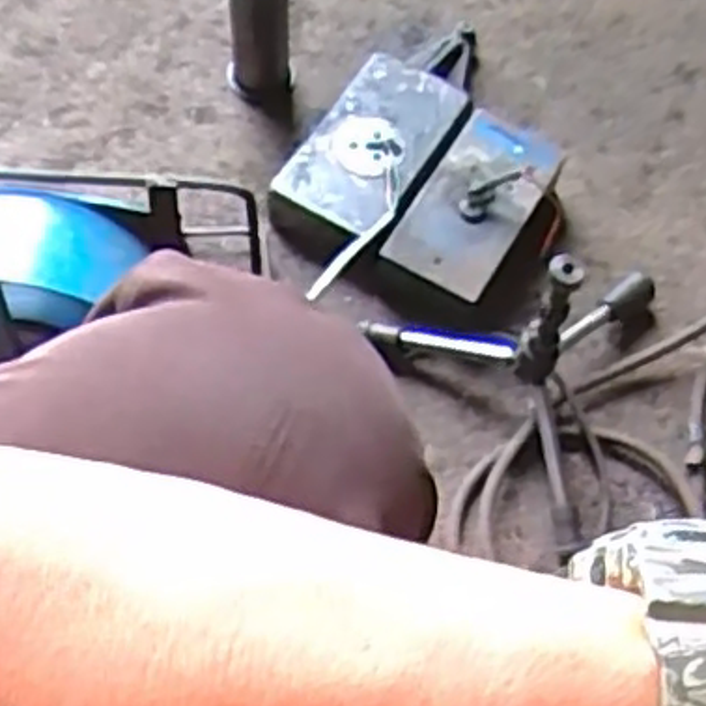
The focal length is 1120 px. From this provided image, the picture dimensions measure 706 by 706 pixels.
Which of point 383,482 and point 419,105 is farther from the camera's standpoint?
point 419,105

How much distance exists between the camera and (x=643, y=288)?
0.833 metres

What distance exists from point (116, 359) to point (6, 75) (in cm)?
67.8

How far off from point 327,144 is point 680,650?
677 millimetres

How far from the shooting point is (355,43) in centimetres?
95.2

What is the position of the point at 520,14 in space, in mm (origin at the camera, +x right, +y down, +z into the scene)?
(146, -294, 984)

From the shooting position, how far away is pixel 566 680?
0.765 ft

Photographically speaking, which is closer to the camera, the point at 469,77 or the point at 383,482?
the point at 383,482

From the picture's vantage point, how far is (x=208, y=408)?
0.296 m

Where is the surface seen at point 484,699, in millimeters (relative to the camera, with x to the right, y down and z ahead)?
(27, 72, 230)

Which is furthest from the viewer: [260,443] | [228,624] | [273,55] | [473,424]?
[273,55]

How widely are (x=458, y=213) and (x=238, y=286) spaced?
516 mm

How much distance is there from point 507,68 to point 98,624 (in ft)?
2.637

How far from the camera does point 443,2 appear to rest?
970mm

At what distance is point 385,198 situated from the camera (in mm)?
808

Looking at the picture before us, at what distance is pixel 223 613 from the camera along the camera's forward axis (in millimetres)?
231

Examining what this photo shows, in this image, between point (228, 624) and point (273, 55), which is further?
point (273, 55)

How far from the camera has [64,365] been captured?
318 mm

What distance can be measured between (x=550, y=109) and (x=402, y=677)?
781 mm

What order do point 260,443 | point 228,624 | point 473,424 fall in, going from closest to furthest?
point 228,624 → point 260,443 → point 473,424

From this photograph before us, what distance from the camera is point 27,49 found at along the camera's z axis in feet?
3.065

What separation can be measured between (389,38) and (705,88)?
274 mm

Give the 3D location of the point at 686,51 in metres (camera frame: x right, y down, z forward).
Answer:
(0.290, -0.261, 0.976)
